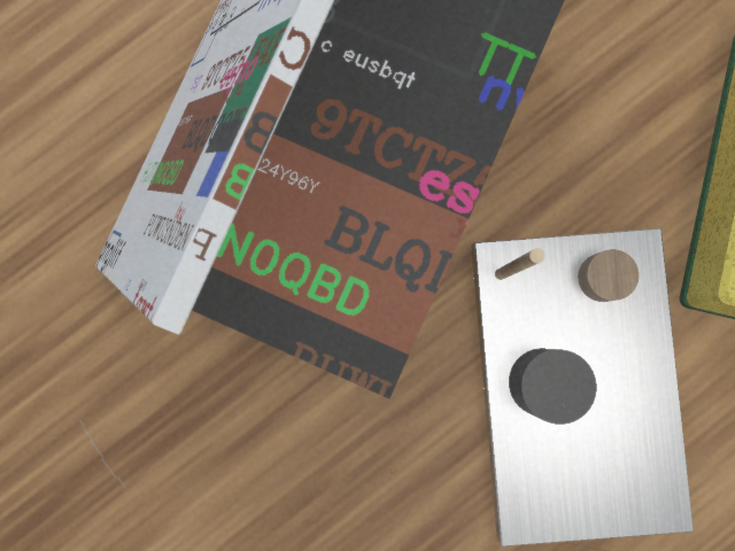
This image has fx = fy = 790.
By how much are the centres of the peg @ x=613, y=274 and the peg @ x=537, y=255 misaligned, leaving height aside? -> 36 millimetres
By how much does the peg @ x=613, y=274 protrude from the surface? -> 13 millimetres
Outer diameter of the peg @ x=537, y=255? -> 4 millimetres
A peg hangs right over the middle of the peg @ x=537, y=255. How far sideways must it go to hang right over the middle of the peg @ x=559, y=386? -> 41 millimetres
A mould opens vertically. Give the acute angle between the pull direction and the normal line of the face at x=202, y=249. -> 28 degrees
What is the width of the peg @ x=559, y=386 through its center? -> 24 millimetres
